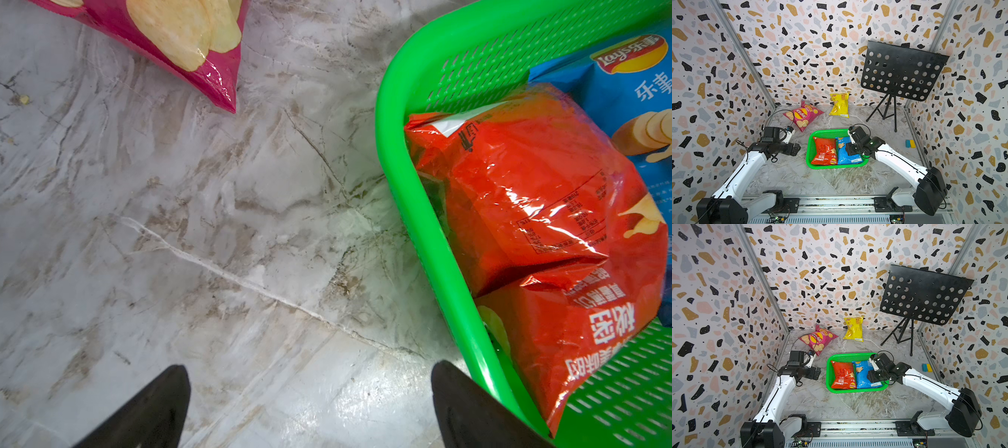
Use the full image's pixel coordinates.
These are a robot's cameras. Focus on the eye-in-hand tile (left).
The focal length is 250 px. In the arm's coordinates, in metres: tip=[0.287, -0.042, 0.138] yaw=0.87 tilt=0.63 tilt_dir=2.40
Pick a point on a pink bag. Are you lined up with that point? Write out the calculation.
Pink bag: at (187, 47)
Spot straight below the gripper: (305, 319)
Offset right in the image: about -0.086 m
Offset up in the image: about 0.190 m
Image right, in the arm's axes = (cos(yaw), sin(yaw)) = (cos(0.87), sin(0.87)) = (0.645, 0.764)
Image up, in the arm's axes = (-sin(yaw), cos(yaw)) = (-0.764, 0.645)
Move = offset right * image right + offset up * image up = -0.086 * (0.645, 0.764) + 0.190 * (-0.764, 0.645) = (-0.201, 0.057) m
Goal = tip + move = (0.287, -0.042) + (-0.201, 0.057) = (0.086, 0.015) m
Distance to move = sqrt((-0.201)^2 + 0.057^2) = 0.209 m
Lined up (within 0.02 m)? 0.209 >= 0.02, so no
